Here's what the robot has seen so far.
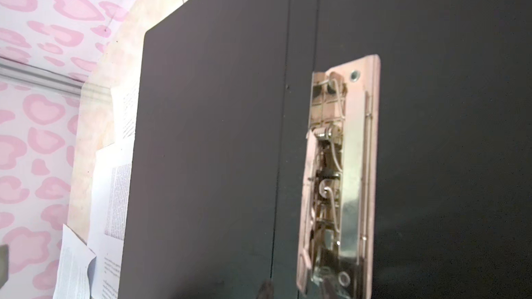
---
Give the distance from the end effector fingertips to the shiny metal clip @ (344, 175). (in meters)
Distance from the claw tips to the shiny metal clip @ (344, 175) is estimated at 0.051 meters.
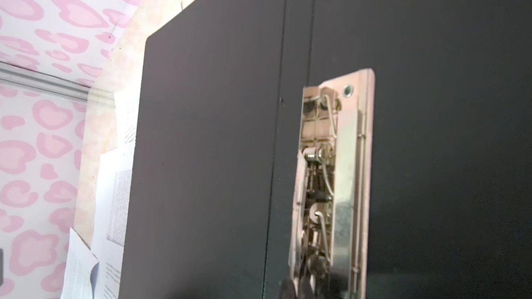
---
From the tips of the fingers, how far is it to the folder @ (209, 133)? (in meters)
Right now, the folder @ (209, 133) is 0.123 meters from the gripper tips.
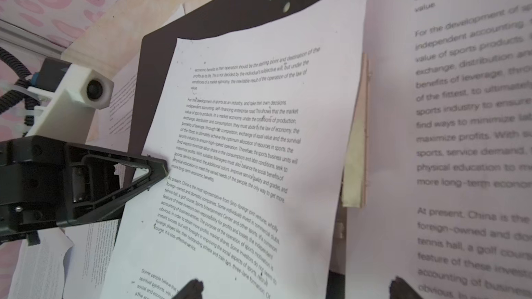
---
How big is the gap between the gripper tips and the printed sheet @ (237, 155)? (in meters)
Measured at the fingertips, my distance to the printed sheet @ (237, 155) is 0.106 meters.
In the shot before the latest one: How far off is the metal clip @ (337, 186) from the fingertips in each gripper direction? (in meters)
Seen from the gripper's frame, the fingertips reach the metal clip @ (337, 186) by moving 0.020 meters to the right, 0.034 meters up and 0.021 meters forward.
